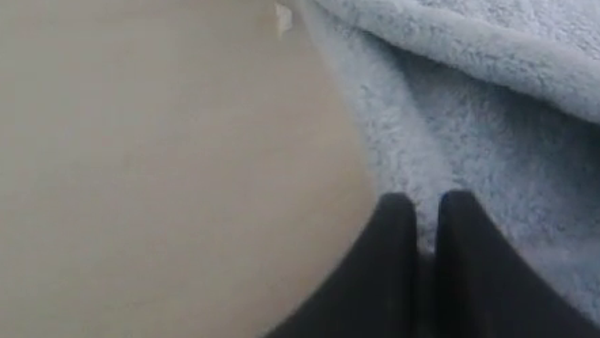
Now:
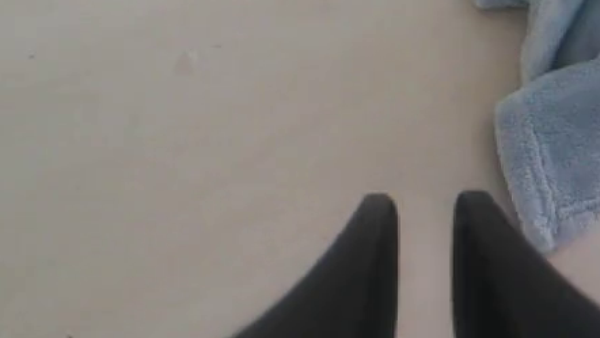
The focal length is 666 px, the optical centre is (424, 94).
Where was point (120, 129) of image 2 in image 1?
[159, 112]
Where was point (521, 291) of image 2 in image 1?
on the gripper
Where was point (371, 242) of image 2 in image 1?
on the gripper
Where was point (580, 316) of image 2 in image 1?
on the gripper
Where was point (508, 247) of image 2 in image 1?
on the gripper
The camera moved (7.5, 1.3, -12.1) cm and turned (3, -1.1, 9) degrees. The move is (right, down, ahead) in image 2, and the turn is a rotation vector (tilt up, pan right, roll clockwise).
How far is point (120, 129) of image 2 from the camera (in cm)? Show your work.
Match in image 1: (159, 112)
Lens distortion: small
Corrected for the turn = (159, 112) rotated by (-3, 1.1, -9) degrees = (181, 187)
Shift in x = 181 − 120 = 61 px
Pixels from centre = 181 − 424 = -243 px
Depth = (focal length × move right − pixels from centre × move ahead) / shift = (666 × 7.5 − (-243) × (-12.1)) / 61 = (4995 − 2940.3) / 61 = 2054.7 / 61 = 33.7 cm
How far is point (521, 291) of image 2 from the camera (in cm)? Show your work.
Match in image 1: it moves with the camera, so can't triangulate
Estimated depth ≈ 8.2 cm
